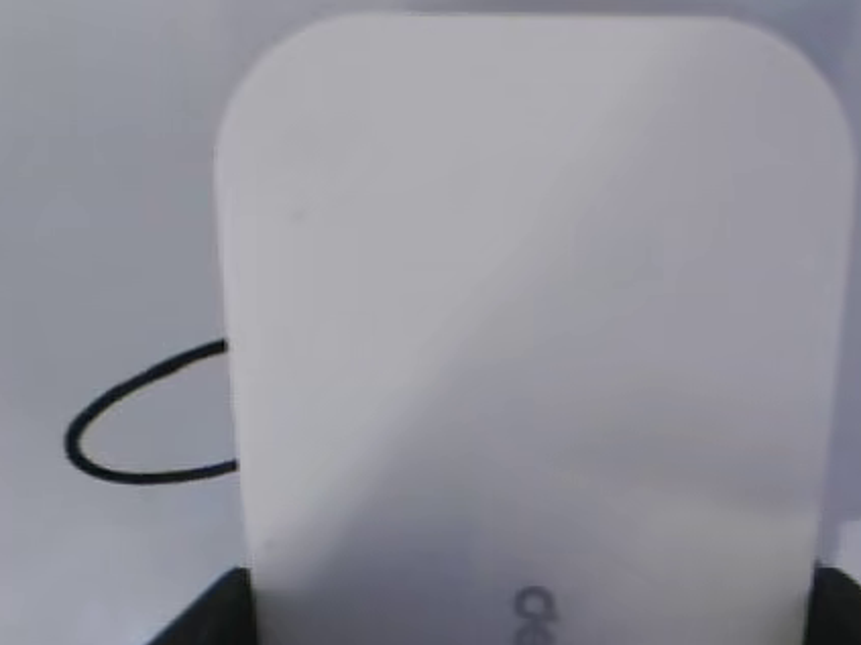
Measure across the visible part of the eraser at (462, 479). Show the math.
Real span ≈ 6.0 cm
Edge pixels: (241, 479), (823, 479)
Apparent span = 823 - 241 = 582 px
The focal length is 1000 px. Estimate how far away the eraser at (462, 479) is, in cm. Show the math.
Depth = focal length * real span / apparent span = 1000 * 6.0 / 582 = 10.3 cm
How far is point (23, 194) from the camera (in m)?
0.126
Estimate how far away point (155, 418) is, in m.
0.139
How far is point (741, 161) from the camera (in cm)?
9.4
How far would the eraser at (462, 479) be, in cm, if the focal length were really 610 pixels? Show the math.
Depth = focal length * real span / apparent span = 610 * 6.0 / 582 = 6.3 cm
